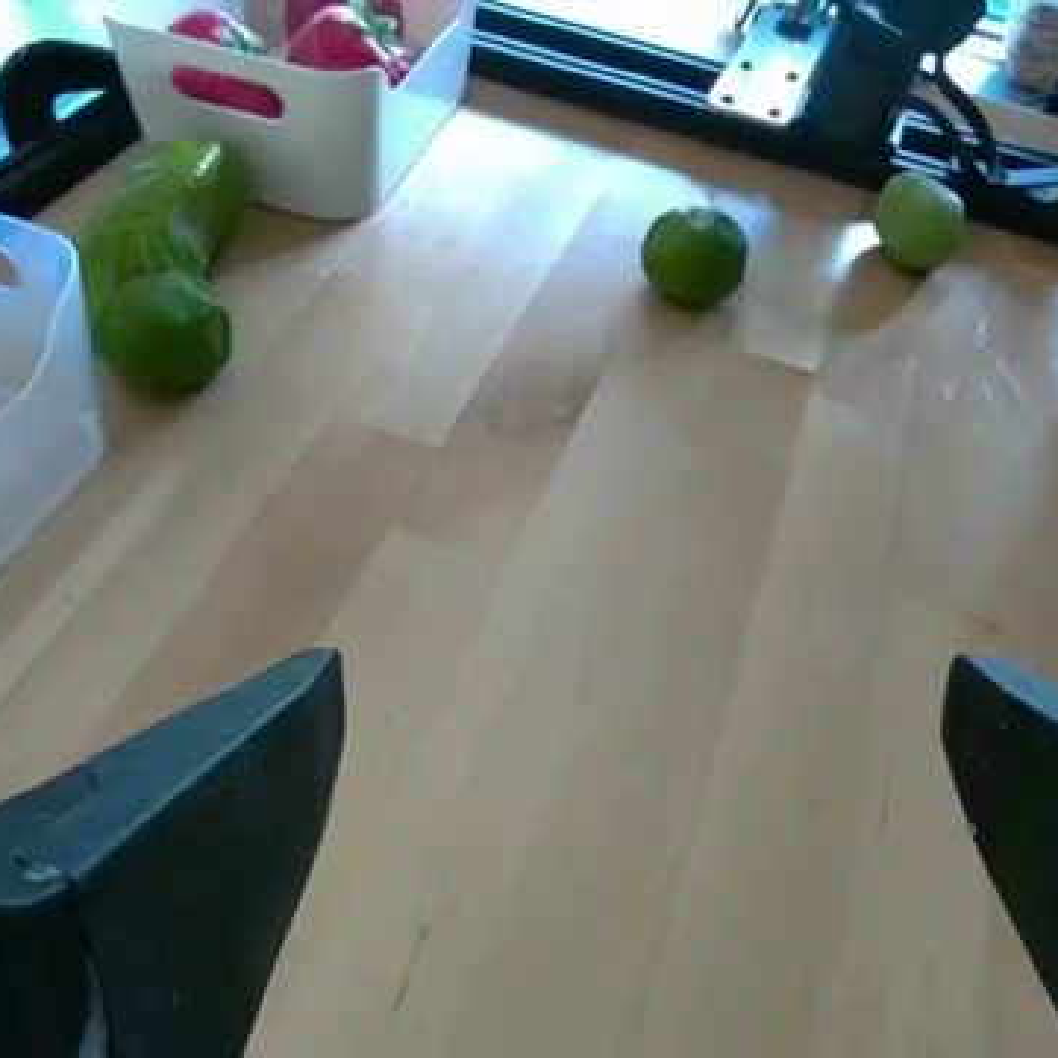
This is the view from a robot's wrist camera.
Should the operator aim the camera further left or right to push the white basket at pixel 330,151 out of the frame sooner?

Right.

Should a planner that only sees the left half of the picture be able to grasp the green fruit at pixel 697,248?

No.

